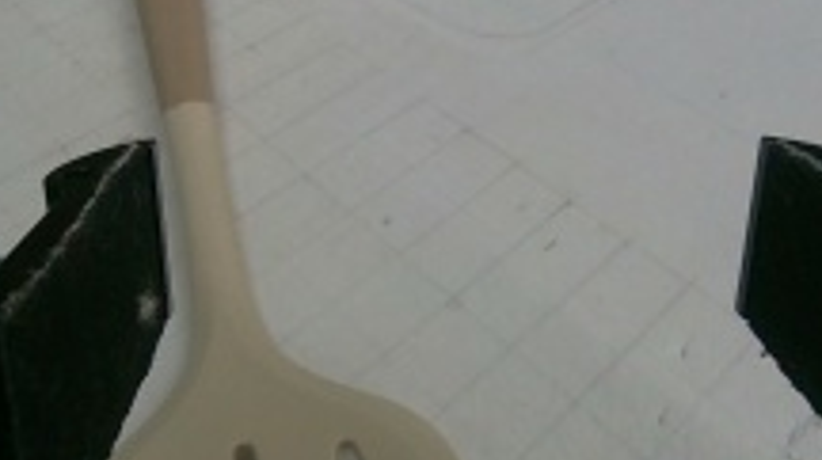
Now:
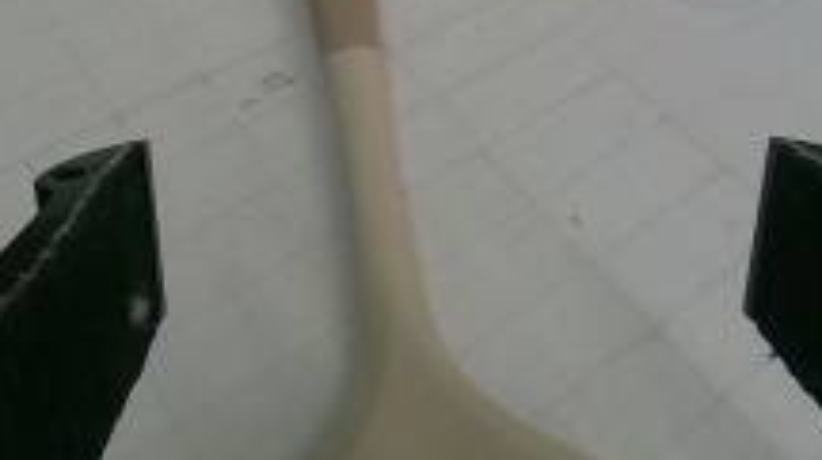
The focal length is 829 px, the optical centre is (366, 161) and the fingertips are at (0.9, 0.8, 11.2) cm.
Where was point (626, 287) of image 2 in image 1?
[429, 268]
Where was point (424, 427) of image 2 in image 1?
[234, 389]
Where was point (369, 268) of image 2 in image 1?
[198, 280]
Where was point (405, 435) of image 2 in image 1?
[217, 396]
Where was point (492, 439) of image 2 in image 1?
[291, 389]
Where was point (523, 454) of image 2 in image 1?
[316, 397]
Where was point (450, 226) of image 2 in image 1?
[276, 238]
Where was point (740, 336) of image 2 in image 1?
[528, 294]
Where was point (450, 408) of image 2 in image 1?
[258, 372]
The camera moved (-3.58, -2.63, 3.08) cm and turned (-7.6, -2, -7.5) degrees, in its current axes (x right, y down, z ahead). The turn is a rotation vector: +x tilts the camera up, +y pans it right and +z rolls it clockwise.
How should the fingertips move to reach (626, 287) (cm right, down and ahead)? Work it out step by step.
In image 1: (429, 268)
Lens distortion: small
Without the rotation = (429, 268) rotated by (7.6, 2, 7.5) degrees = (450, 167)
Disparity in x = 450 - 626 = -176 px
Pixels from centre = 450 - 366 = 84 px
Depth = (focal length * move right - pixels from centre * move ahead) / disparity = (829 * (-3.58) - 84 * 3.08) / (-176) = (-2967.82 - 258.72) / (-176) = -3226.54 / (-176) = 18.3 cm
Right of the camera = (x - centre x) * depth / focal length = (626 - 366) * 18.3 / 829 = 5.7 cm
Down from the camera = (y - centre y) * depth / focal length = (287 - 161) * 18.3 / 829 = 2.8 cm
Offset = (right, down, depth) - fingertips = (5.7, 2.8, 18.3) - (0.9, 0.8, 11.2) = (4.8, 2.0, 7.1) cm
Would the fingertips close on that exact spot? no
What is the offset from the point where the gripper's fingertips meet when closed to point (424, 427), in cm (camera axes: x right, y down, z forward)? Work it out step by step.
In image 1: (234, 389)
Lens distortion: small
Without the rotation = (234, 389) rotated by (7.6, 2, 7.5) degrees = (246, 257)
Disparity in x = 246 - 424 = -178 px
Pixels from centre = 246 - 366 = -120 px
Depth = (focal length * move right - pixels from centre * move ahead) / disparity = (829 * (-3.58) - (-120) * 3.08) / (-178) = (-2967.82 - (-369.6)) / (-178) = -2598.22 / (-178) = 14.6 cm
Right of the camera = (x - centre x) * depth / focal length = (424 - 366) * 14.6 / 829 = 1.0 cm
Down from the camera = (y - centre y) * depth / focal length = (427 - 161) * 14.6 / 829 = 4.7 cm
Offset = (right, down, depth) - fingertips = (1.0, 4.7, 14.6) - (0.9, 0.8, 11.2) = (0.1, 3.9, 3.4) cm
Would the fingertips close on that exact spot? no
